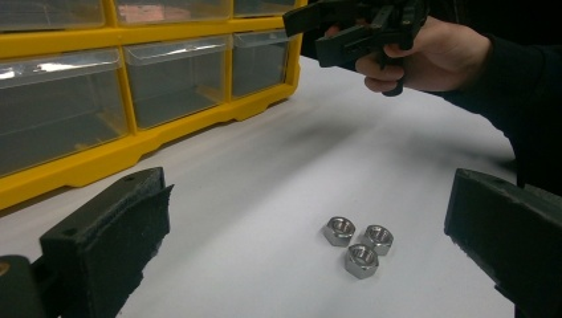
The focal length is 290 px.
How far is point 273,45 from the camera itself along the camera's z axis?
0.382 meters

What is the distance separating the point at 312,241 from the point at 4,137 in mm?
233

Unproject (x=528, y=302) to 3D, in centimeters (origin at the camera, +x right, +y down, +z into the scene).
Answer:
(5.7, 3.3, 6.6)

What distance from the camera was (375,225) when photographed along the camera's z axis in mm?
225

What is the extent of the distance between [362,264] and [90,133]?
24.2 cm

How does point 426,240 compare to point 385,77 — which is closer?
point 426,240

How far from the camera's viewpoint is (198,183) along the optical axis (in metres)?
0.265

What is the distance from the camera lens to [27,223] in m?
0.206

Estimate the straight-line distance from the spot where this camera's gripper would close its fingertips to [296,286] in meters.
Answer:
0.112

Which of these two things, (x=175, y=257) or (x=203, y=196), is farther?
(x=203, y=196)

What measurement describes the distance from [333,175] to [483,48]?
19.3cm

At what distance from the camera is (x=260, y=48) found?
0.363 m

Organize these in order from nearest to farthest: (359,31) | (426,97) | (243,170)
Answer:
(359,31) < (243,170) < (426,97)

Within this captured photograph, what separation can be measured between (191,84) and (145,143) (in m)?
0.080

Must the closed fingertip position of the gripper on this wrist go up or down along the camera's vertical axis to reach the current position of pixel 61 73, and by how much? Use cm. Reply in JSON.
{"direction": "up", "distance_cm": 6.7}

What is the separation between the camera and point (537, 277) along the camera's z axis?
0.064 metres

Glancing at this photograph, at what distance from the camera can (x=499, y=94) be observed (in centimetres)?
29.5

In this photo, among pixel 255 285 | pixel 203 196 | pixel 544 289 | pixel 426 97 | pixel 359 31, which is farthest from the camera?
pixel 426 97

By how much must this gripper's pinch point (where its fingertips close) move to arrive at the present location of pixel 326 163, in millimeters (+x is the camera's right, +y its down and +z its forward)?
(41, -2, 206)

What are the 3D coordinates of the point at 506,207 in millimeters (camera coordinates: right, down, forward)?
(55, 12, 69)

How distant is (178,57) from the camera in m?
0.261

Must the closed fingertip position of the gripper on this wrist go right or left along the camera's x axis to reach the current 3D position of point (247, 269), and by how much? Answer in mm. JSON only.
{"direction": "left", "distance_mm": 33}

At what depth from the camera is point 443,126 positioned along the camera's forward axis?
0.439 metres

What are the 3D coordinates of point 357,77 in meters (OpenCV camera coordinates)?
(0.155, -0.166, 0.585)

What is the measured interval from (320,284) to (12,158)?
0.783 feet

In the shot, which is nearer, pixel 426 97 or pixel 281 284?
pixel 281 284

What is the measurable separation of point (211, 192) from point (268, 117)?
168mm
